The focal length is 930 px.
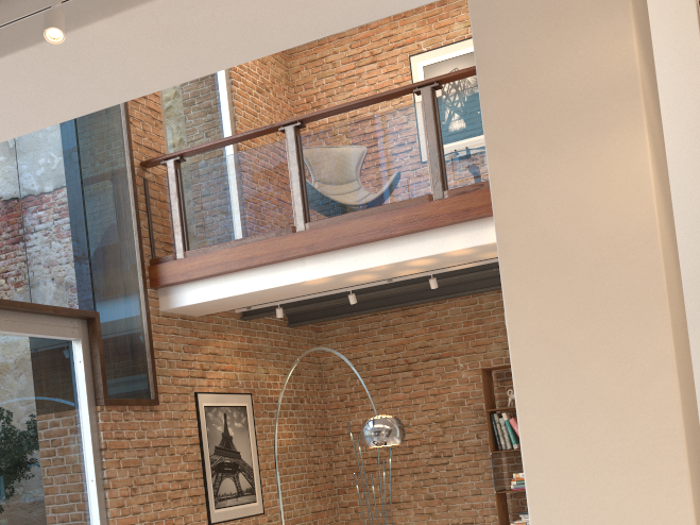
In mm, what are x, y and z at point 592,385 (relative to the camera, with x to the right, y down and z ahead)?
(666, 333, 2509)

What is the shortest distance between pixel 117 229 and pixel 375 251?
7.03 ft

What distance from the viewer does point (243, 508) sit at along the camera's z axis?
27.7 feet

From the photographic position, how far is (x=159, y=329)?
7.93 metres

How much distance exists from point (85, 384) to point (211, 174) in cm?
204

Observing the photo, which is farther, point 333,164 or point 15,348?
point 333,164

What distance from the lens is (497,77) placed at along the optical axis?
276 cm

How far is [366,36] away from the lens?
10795 mm

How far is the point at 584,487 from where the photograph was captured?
2.47m

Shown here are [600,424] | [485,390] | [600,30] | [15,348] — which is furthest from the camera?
[485,390]

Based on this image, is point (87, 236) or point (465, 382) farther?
point (465, 382)

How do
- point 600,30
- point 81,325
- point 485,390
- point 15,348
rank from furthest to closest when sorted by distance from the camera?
point 485,390, point 81,325, point 15,348, point 600,30

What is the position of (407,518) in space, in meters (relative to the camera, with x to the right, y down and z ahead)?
(0.62, 2.76, 9.77)

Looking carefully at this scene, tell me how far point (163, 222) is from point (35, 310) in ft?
5.56

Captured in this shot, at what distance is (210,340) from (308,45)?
4119 mm

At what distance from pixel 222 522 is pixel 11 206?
10.4ft

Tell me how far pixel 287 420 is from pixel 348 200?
3121 mm

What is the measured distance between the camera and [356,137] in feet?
24.1

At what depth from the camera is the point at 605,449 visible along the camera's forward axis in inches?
97.0

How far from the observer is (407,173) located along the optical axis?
7.13 meters

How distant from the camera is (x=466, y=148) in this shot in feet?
22.8

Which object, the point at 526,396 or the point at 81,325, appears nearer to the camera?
the point at 526,396

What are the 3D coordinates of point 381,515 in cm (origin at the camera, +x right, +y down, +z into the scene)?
(35, 277, 990)
